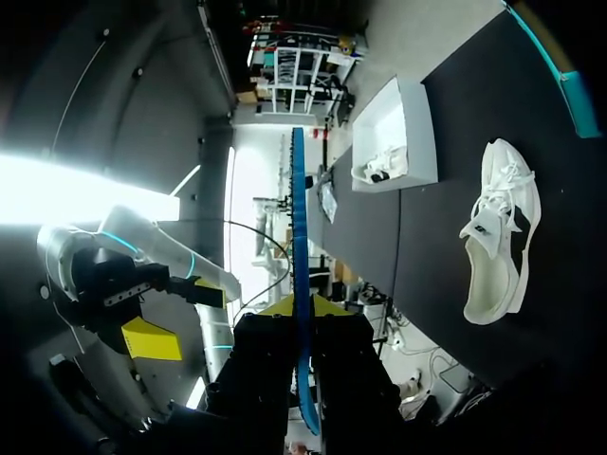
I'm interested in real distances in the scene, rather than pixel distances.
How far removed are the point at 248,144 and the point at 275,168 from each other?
965 millimetres

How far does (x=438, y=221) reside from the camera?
0.41 metres

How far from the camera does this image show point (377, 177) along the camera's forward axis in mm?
606

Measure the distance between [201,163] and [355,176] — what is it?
15.752 feet

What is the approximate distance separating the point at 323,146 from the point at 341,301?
387.5cm

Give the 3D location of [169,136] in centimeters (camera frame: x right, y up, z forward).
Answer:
(-247.5, 159.7, 278.6)

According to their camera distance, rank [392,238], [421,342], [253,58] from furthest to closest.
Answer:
[253,58] > [421,342] > [392,238]

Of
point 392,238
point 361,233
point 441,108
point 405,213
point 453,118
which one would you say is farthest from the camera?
point 361,233

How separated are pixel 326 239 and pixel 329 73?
3.79 meters

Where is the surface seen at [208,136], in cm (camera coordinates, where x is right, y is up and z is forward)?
(-248.3, 222.0, 437.1)

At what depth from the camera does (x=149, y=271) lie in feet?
0.57

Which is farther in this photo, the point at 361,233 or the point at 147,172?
the point at 147,172

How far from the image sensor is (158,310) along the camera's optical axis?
262.9cm

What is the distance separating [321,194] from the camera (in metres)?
1.55

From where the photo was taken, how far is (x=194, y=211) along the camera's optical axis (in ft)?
14.03

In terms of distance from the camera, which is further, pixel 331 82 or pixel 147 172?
pixel 331 82

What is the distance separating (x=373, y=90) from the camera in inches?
87.85

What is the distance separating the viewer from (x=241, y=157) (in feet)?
15.10

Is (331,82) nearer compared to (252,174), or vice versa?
(331,82)

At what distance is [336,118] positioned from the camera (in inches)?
158.42

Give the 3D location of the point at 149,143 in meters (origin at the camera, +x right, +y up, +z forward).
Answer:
(-2.450, 1.260, 2.262)

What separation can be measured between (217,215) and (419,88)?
479.6 cm

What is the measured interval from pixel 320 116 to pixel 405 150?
191.20 inches
